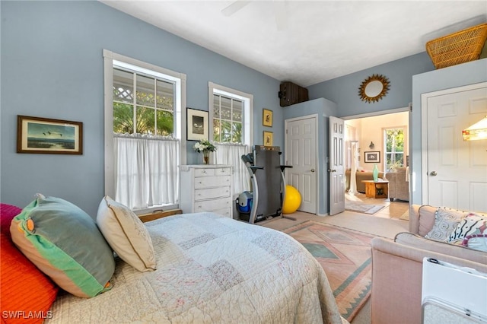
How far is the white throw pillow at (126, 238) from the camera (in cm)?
90.9
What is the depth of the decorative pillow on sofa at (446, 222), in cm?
139.6
